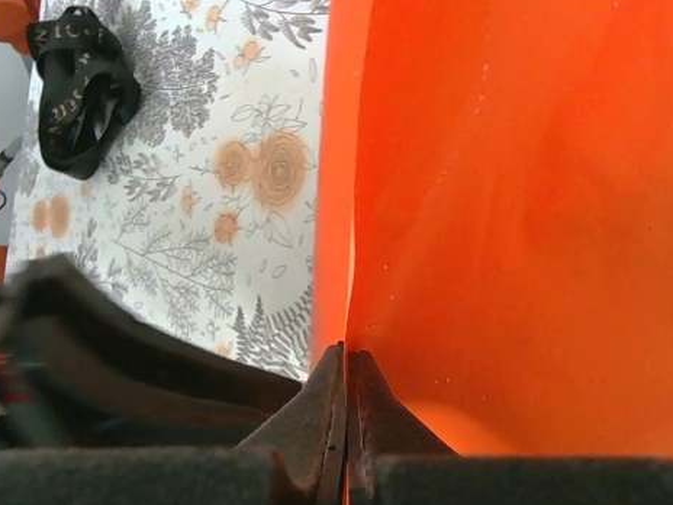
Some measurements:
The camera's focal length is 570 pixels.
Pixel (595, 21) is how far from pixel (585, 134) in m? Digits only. 0.038
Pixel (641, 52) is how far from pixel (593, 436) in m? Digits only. 0.130
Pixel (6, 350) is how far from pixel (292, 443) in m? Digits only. 0.125
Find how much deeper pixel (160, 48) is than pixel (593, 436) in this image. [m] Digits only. 0.225
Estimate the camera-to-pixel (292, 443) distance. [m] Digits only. 0.083
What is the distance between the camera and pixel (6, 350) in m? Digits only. 0.169
